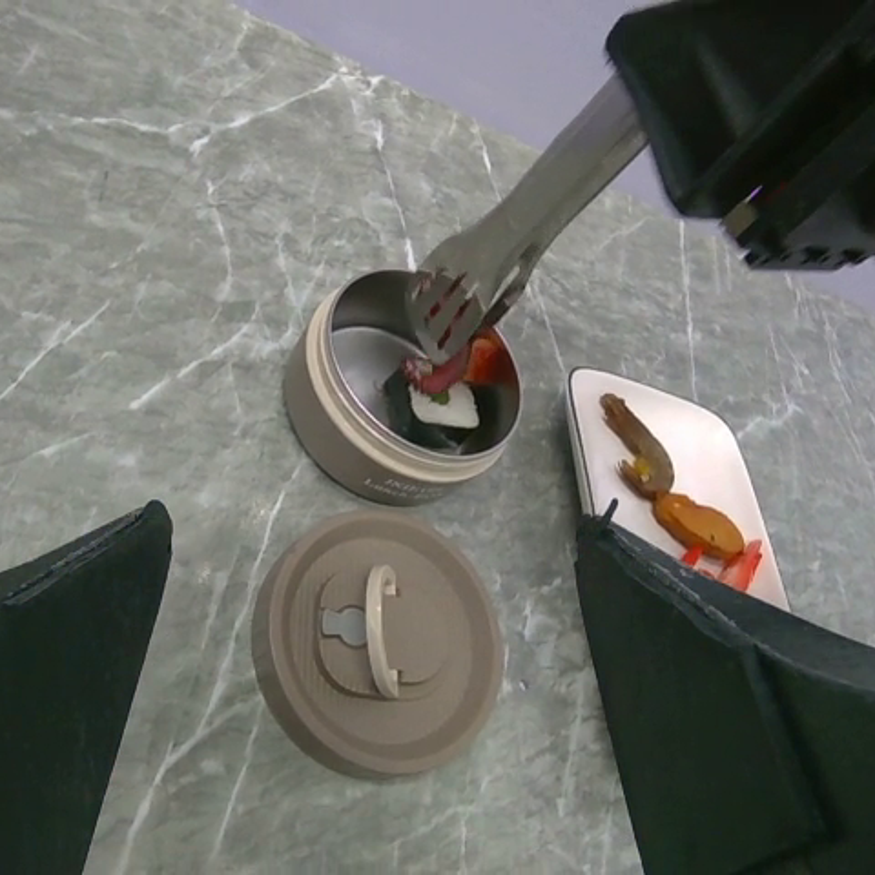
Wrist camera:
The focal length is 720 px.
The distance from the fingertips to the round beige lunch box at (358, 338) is 251 mm.
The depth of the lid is 287 mm.
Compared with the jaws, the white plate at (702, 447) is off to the right.
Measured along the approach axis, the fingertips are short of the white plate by 230 mm.
